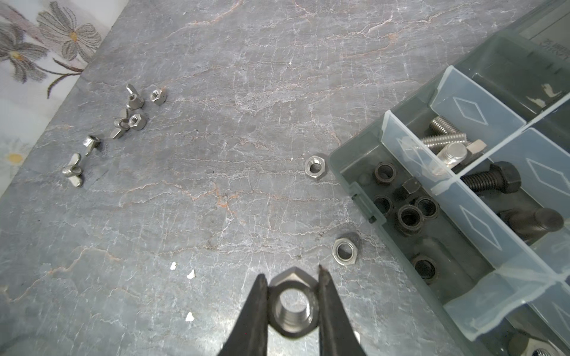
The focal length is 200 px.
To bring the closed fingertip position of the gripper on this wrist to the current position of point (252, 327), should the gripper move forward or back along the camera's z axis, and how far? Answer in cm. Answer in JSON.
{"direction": "back", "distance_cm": 3.0}

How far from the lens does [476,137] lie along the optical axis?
189 mm

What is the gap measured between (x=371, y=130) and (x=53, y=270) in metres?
0.484

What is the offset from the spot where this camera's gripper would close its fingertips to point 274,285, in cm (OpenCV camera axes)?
(-0.6, -0.5, -1.0)

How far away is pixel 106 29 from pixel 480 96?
784 millimetres

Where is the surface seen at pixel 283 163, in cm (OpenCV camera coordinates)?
(-1.0, -0.8, 25.4)

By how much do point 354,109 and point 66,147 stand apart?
1.769 ft

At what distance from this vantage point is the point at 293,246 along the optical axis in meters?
0.221

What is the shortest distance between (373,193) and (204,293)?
21.7 cm

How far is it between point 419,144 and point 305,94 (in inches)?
6.44

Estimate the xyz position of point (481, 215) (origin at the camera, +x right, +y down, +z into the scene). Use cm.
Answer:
(13.5, 3.0, 14.4)

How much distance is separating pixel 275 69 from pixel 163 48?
0.271 metres

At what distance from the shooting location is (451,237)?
0.602ft

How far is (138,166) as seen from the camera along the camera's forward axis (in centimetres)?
32.3

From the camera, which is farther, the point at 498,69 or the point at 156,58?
the point at 156,58

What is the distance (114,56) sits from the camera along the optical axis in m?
0.450

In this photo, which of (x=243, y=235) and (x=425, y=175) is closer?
(x=425, y=175)

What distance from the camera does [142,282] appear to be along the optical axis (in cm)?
25.7

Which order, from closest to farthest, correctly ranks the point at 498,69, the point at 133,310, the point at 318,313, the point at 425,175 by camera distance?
the point at 318,313 < the point at 425,175 < the point at 498,69 < the point at 133,310

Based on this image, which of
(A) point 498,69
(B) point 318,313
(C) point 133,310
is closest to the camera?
(B) point 318,313

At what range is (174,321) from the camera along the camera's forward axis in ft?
0.758

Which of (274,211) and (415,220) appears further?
(274,211)

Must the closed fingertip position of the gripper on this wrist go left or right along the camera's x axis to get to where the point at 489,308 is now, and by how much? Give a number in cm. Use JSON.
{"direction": "right", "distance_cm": 12.8}

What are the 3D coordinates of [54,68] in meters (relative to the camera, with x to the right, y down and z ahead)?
(-0.543, -0.219, 0.460)

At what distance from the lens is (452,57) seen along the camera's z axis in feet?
0.780

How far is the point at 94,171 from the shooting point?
0.349m

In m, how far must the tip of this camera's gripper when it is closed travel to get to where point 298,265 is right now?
0.127
